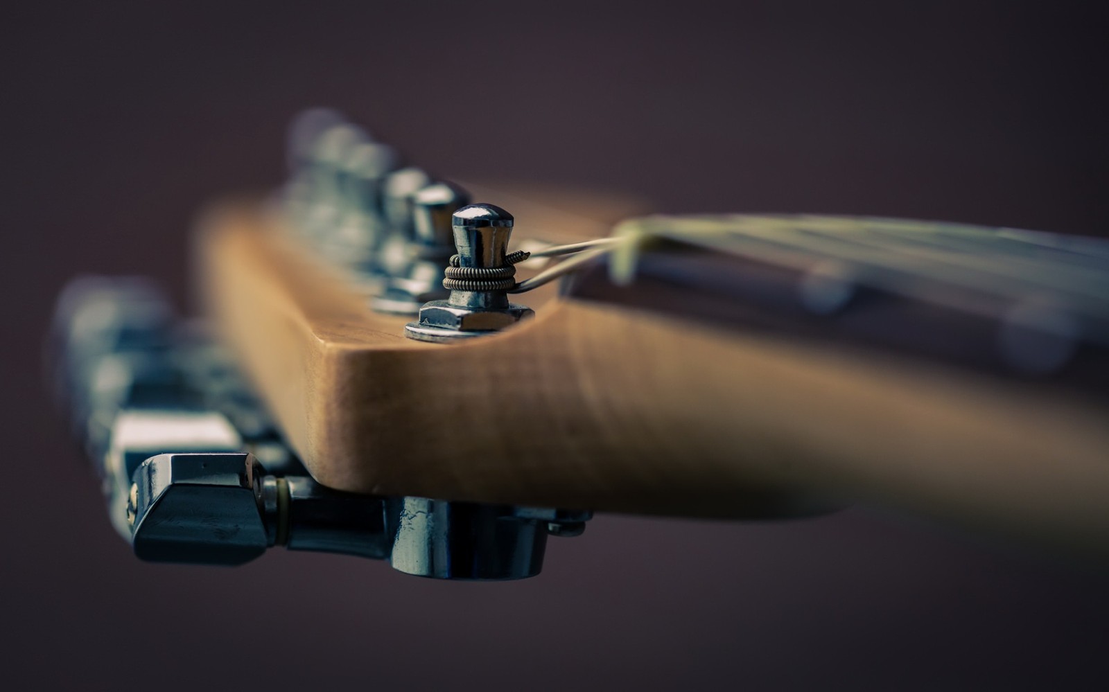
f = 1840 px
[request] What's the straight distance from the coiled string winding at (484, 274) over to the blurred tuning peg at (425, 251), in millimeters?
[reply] 34
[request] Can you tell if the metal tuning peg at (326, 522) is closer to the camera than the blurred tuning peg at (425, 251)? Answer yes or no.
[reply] yes
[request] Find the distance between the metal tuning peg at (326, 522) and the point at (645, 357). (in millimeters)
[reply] 38
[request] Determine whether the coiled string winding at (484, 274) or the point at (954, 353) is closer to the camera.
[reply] point at (954, 353)
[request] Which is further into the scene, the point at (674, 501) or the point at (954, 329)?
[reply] point at (674, 501)
